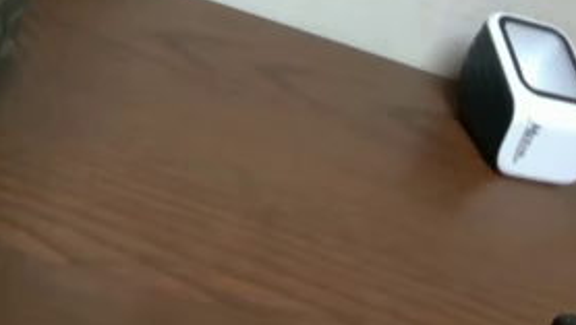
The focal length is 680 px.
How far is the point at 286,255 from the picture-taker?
37.1 centimetres

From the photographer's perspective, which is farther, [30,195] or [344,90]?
[344,90]

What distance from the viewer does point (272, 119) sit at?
18.87 inches

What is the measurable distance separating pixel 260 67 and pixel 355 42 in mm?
134

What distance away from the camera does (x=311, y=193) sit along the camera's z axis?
424 mm

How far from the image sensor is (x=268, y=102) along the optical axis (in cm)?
49.6

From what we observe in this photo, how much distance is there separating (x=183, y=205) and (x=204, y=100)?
0.116m

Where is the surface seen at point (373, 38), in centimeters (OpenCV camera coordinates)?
(8.0, -11.7, 63.1)

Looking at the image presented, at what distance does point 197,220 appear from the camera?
1.209 ft

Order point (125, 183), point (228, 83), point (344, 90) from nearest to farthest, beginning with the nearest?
point (125, 183), point (228, 83), point (344, 90)

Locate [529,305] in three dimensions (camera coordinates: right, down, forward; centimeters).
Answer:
(14.2, 8.4, 41.1)

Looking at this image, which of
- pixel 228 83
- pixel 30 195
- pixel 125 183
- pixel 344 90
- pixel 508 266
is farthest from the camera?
pixel 344 90

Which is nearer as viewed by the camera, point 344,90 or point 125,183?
point 125,183

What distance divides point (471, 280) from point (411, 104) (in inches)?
7.96

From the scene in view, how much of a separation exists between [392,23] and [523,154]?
0.590ft

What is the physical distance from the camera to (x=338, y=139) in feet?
1.604

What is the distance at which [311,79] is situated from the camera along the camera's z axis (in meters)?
0.551

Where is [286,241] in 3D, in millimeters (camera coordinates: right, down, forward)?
(-1, 43, 380)

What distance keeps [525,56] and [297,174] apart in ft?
0.743

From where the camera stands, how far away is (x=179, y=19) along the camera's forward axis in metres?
0.557

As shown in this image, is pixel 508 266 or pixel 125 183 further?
pixel 508 266

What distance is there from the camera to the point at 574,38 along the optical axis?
0.628 m

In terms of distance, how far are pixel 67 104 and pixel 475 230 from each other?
0.276 meters
